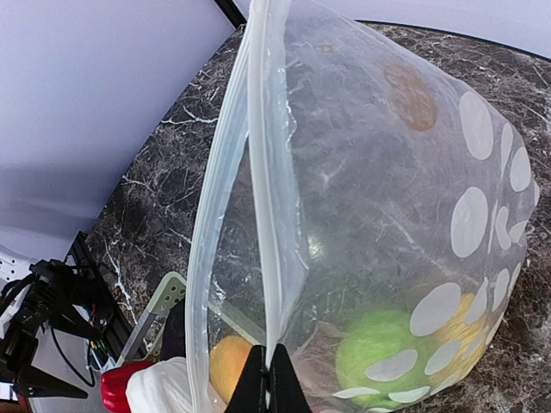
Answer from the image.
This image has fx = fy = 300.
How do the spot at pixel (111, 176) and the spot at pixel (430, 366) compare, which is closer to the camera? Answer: The spot at pixel (430, 366) is nearer.
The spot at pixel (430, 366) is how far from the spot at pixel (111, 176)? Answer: Somewhere around 741 mm.
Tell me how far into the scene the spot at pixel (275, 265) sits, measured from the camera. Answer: Roughly 62 mm from the viewpoint.
